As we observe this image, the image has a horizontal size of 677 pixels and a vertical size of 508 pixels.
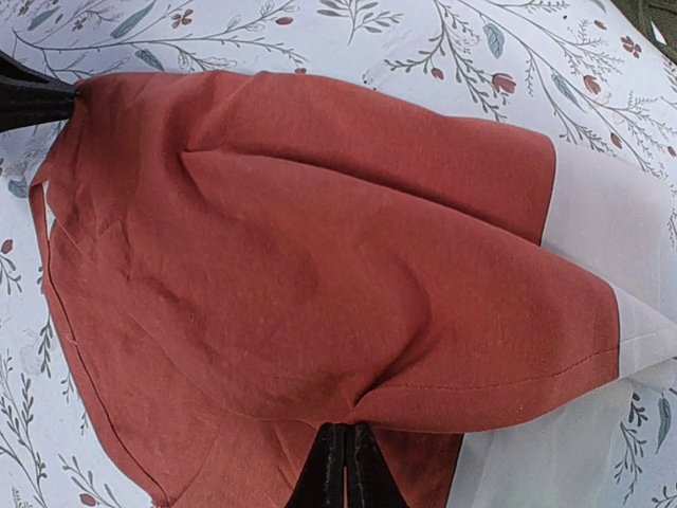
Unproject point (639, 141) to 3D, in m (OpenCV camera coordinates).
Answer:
(0.147, -0.054, 0.129)

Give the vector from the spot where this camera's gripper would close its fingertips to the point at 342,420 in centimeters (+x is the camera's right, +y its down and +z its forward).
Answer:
(-0.1, 0.3, 1.5)

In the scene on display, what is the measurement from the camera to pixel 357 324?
0.109m

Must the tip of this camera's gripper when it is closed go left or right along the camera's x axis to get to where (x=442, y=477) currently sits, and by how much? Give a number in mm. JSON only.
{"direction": "right", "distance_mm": 35}

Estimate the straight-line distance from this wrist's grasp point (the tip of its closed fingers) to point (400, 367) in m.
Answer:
0.028

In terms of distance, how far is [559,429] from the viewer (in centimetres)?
10.8

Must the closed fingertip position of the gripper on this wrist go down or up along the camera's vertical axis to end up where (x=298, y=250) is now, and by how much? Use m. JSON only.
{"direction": "up", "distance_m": 0.053}

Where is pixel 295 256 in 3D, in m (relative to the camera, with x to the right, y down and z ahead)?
(-0.014, 0.002, 0.116)

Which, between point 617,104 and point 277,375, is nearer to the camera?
point 277,375

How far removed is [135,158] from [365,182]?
0.093m

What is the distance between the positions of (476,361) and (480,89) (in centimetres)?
10.9

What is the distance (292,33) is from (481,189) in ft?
0.355

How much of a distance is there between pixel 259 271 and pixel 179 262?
3.1 cm

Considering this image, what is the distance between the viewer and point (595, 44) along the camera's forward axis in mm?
139

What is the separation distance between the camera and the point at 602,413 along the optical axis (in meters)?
0.109

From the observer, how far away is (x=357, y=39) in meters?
0.141

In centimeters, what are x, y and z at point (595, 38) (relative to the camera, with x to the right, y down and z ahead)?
(14.0, -11.7, 14.0)

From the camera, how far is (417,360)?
0.109 m

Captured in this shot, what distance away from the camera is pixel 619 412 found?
0.110 m

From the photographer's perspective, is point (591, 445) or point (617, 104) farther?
point (617, 104)

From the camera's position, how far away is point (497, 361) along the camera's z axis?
105 mm

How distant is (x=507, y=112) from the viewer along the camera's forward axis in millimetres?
133

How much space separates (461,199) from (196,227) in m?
0.094

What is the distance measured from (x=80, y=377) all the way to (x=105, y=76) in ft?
0.459
